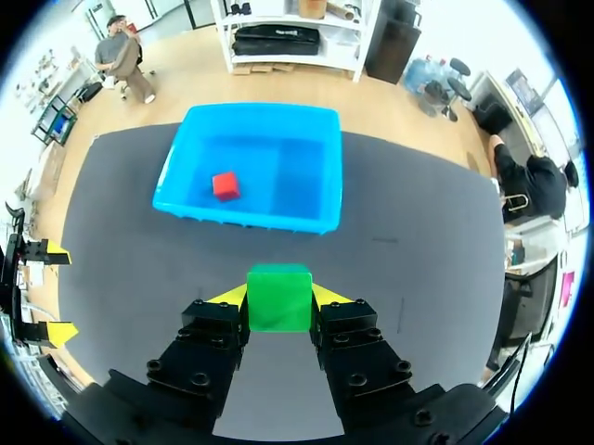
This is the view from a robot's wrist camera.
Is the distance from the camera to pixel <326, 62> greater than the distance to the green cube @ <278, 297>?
yes
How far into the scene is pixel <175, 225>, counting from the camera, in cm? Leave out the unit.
27
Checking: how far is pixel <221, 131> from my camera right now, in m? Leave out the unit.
0.29
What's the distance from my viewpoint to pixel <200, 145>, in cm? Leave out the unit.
30
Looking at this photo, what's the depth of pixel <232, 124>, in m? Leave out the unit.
0.28
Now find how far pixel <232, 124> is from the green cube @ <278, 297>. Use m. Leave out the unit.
0.27
